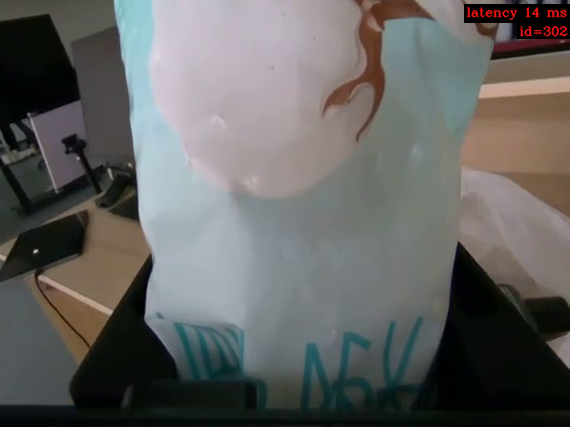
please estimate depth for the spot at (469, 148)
Maybe 63.3 centimeters.

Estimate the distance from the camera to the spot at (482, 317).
It's about 7.6 centimeters away.

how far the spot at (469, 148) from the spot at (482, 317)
It's about 62.7 centimeters.

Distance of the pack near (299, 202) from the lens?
About 6.1 centimeters from the camera.

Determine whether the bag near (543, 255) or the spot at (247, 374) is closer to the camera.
The spot at (247, 374) is nearer the lens.

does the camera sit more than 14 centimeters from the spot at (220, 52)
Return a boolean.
false

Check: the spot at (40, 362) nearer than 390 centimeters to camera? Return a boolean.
true

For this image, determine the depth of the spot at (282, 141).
Its depth is about 5.9 centimeters.

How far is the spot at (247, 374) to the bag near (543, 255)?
Close to 37.1 centimeters.

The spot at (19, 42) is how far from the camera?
Looks like 253.8 centimeters.

